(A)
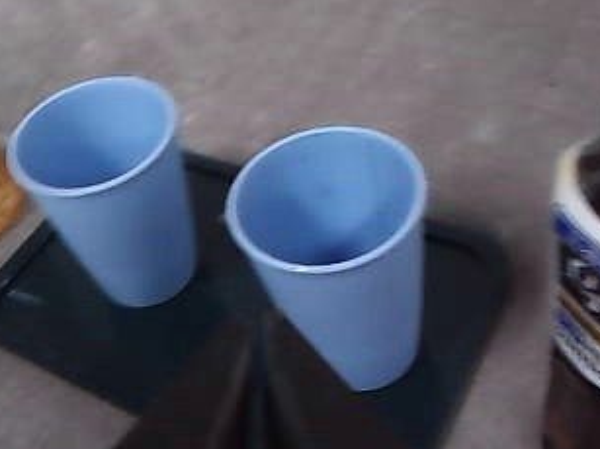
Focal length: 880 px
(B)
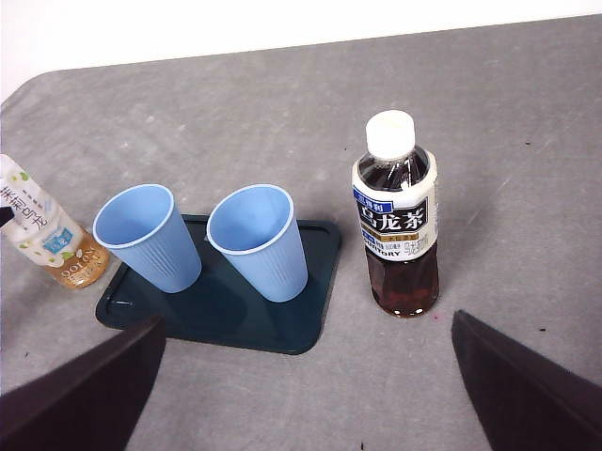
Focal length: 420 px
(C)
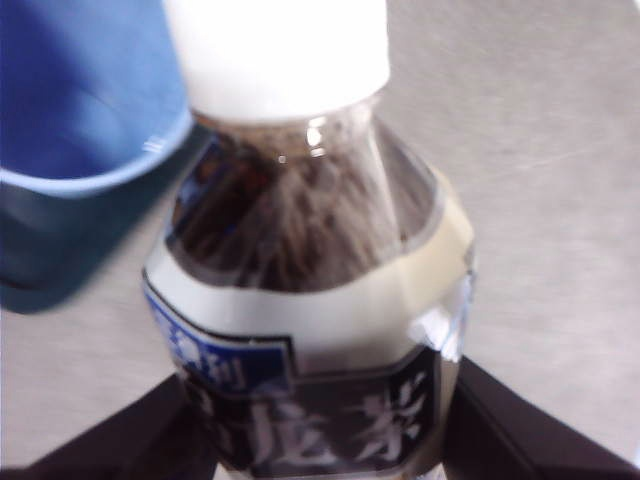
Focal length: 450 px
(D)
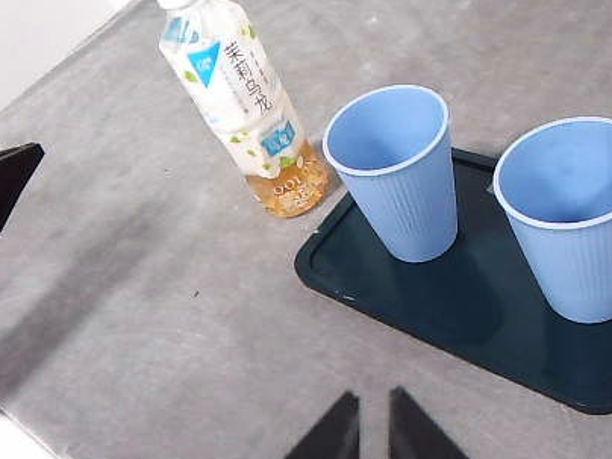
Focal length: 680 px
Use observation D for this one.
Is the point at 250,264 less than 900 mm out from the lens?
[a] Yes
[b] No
a
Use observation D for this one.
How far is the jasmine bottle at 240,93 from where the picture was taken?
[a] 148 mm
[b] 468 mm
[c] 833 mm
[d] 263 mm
b
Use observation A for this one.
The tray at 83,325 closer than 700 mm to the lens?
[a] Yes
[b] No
a
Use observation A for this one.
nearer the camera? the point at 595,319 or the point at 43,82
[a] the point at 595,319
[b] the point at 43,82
a
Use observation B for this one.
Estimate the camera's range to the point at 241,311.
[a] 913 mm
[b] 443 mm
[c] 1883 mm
b
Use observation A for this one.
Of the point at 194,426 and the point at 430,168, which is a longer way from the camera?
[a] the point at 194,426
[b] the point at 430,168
b
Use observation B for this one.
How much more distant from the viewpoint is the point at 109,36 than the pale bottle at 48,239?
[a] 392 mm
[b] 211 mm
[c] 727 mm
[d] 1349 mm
a
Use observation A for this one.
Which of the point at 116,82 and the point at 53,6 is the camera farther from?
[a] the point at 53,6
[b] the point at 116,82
a
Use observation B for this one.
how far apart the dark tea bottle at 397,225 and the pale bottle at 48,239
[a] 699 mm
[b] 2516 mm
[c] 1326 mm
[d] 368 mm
d
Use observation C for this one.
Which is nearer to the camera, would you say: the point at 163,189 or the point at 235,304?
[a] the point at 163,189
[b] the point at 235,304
b
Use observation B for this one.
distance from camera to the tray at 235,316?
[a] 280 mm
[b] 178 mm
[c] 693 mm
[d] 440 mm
d
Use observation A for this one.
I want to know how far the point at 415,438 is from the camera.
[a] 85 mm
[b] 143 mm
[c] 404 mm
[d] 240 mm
c
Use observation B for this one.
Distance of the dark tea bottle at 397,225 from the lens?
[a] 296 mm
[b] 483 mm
a
